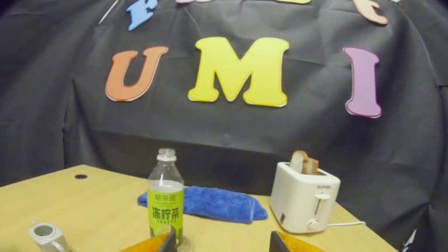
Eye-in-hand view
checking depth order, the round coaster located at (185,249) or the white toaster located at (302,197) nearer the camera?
the round coaster
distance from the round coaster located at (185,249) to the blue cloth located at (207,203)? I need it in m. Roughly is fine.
about 0.20 m
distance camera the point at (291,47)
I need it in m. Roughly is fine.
about 0.63 m
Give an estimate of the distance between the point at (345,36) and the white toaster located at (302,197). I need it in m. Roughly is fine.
about 0.72 m
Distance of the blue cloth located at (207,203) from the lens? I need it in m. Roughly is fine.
about 0.47 m
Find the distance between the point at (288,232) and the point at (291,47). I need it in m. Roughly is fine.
about 0.70 m
